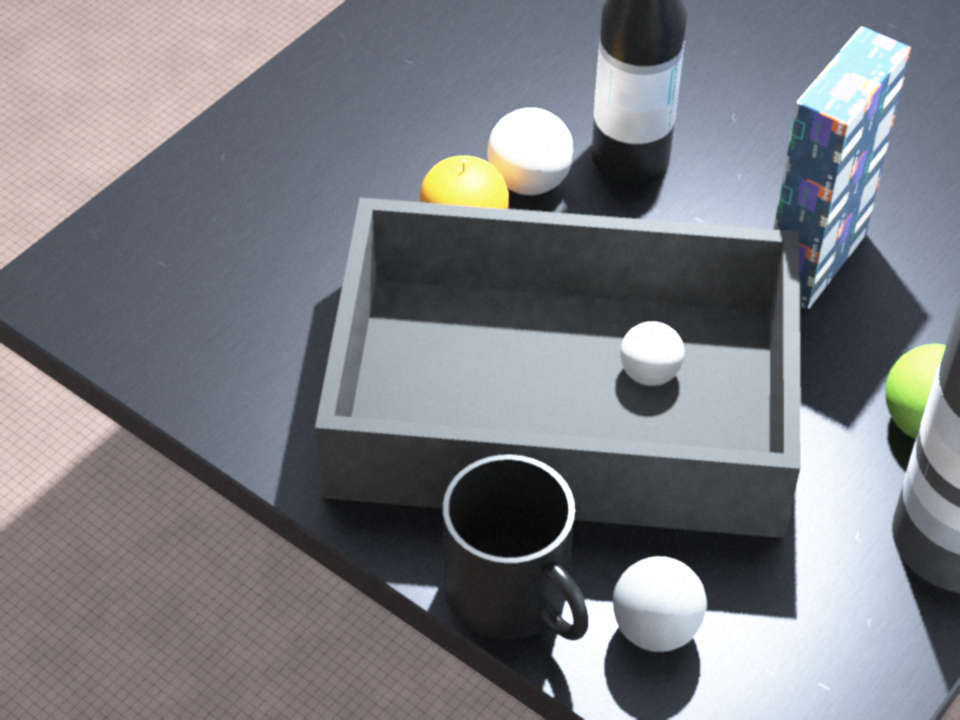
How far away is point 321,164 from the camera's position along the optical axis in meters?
1.446

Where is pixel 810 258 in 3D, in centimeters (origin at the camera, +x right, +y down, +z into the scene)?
(22.7, -7.0, 132.1)

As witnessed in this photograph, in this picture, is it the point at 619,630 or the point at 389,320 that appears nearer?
the point at 619,630

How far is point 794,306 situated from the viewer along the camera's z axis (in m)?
1.260

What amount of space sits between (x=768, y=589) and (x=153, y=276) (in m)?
0.490

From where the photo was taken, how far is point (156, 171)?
1440 mm

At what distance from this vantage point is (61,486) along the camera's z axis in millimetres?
1997

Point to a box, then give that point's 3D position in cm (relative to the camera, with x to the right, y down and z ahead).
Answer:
(839, 155), at (23.2, -13.2, 124.1)

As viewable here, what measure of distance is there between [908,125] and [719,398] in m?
0.319

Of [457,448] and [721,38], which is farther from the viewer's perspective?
[721,38]

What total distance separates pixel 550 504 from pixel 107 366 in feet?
1.114

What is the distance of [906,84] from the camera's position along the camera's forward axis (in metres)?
1.509

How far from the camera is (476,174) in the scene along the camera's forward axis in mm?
1359

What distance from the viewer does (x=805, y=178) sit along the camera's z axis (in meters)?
1.273

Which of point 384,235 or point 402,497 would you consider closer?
point 402,497

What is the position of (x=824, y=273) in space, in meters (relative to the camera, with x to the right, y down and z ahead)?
(0.242, -0.061, 1.350)

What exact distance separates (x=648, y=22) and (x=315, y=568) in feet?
2.643

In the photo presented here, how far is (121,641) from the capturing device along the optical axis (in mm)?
1879
